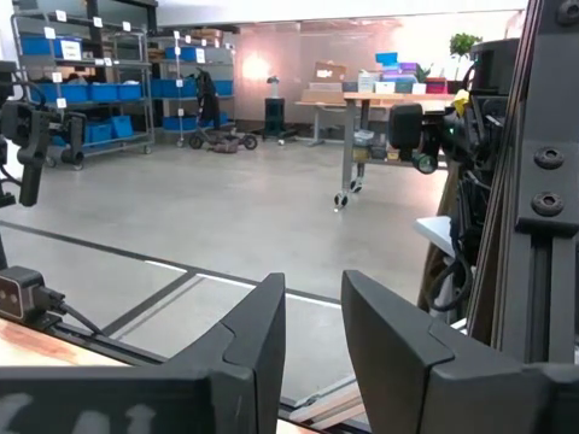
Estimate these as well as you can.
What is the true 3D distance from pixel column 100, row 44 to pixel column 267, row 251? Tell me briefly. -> Looks like 2.90 m.
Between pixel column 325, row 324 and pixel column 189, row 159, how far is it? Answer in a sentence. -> It comes to 3.35 m.
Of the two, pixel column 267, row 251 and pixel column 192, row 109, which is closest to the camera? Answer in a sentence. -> The nearer one is pixel column 267, row 251.
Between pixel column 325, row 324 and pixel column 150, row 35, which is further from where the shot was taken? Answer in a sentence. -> Pixel column 150, row 35, it's more distant.
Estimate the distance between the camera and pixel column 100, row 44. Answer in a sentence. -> Its depth is about 3.72 m.
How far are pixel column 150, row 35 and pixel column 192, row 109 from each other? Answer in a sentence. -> That's roughly 0.90 m.
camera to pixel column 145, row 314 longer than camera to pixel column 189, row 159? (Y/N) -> N
